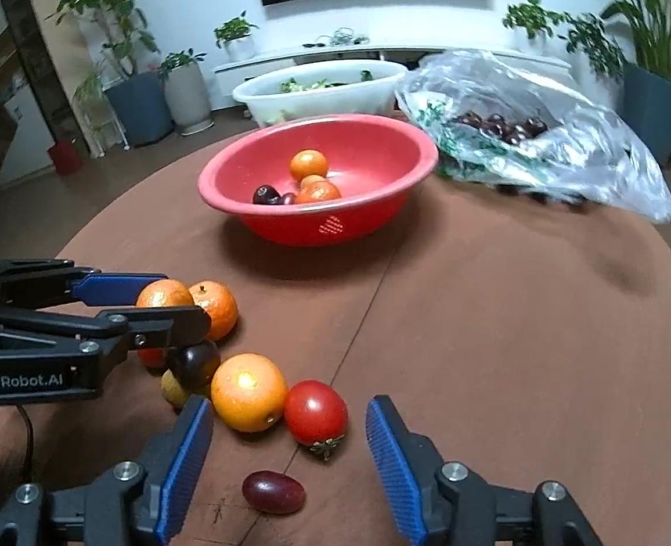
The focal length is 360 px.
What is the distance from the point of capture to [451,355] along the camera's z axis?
0.192 metres

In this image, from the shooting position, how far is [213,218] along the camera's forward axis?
334 mm

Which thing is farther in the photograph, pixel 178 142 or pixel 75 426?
pixel 178 142

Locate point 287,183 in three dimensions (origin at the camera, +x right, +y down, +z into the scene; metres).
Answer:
(-0.047, -0.091, 0.352)

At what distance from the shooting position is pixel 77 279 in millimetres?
160

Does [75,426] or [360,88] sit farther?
[360,88]

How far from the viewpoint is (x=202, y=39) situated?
6.190 feet

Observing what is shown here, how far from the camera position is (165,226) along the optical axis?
339 millimetres

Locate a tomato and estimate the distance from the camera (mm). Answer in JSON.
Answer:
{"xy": [315, 412], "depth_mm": 145}

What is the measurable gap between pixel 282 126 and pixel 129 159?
2.368 metres

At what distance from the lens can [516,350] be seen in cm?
18.8

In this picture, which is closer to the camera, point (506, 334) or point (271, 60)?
point (506, 334)

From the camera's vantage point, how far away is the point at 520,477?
0.133m

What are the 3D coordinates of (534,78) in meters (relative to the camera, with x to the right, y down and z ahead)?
(0.217, -0.210, 0.294)

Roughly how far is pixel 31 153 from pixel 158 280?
3.973 meters

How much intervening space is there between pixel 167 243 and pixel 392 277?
214 millimetres

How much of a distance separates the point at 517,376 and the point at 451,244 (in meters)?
0.119

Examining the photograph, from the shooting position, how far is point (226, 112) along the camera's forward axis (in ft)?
7.932

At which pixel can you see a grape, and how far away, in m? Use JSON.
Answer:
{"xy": [273, 492], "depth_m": 0.129}
